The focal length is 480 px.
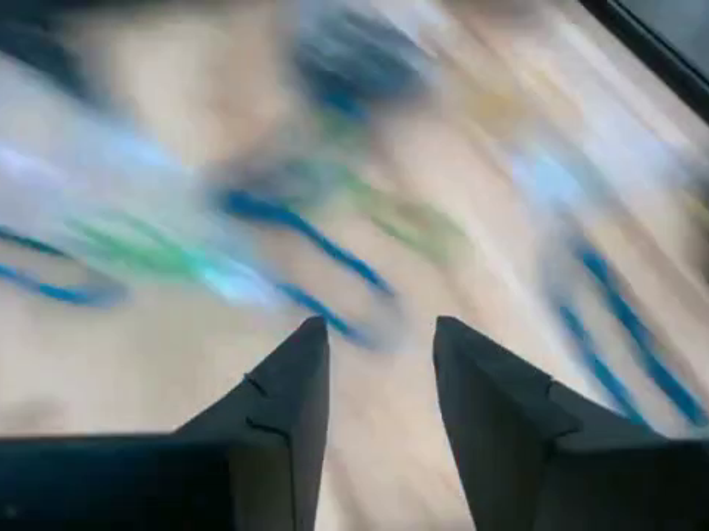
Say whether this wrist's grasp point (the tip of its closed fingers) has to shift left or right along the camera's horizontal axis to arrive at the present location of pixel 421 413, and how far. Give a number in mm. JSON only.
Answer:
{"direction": "right", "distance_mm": 34}

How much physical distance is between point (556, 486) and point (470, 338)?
0.117ft

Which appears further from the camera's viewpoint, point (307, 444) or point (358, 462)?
point (358, 462)

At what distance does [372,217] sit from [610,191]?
206 mm

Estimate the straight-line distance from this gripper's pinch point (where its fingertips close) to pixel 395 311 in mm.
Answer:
229

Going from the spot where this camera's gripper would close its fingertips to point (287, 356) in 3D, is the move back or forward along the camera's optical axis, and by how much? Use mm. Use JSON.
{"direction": "back", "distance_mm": 27}

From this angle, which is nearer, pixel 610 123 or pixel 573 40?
pixel 610 123

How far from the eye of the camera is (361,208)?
1.252ft

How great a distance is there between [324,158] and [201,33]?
211mm

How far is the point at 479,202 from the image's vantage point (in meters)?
0.392

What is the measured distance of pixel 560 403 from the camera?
0.224 ft

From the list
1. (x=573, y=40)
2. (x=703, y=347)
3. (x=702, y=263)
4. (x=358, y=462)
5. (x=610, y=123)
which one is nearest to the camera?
(x=358, y=462)

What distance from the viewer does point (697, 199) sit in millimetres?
409

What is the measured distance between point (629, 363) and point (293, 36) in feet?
1.374

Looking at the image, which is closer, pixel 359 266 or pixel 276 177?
pixel 359 266

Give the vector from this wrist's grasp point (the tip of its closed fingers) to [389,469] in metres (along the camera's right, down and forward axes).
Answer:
(0.012, 0.104, 0.176)

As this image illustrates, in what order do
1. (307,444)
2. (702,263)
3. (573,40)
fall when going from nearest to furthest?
(307,444) < (702,263) < (573,40)

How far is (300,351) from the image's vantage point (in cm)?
8.4

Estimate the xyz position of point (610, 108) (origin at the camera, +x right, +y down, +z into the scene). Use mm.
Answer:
(247, -152, 462)

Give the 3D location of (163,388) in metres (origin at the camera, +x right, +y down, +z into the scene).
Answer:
(-0.121, 0.078, 0.300)

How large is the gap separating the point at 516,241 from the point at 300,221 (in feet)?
0.554

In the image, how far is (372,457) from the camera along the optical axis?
28.8cm

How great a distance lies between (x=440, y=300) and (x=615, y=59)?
35.8 centimetres

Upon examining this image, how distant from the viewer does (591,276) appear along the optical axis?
361 millimetres

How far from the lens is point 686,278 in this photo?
14.46 inches

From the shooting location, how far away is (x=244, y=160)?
40.0cm

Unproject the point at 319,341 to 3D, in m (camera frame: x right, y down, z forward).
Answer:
(-0.006, 0.014, 0.089)
